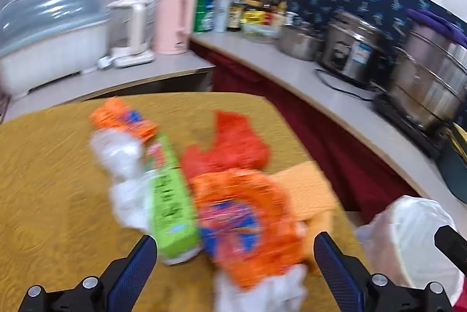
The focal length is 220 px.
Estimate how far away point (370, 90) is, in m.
0.742
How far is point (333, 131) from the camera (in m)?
0.594
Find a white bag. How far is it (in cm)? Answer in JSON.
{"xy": [417, 255], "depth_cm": 37.9}
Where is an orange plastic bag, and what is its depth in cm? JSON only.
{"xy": [239, 190], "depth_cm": 21.5}
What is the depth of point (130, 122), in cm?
35.8
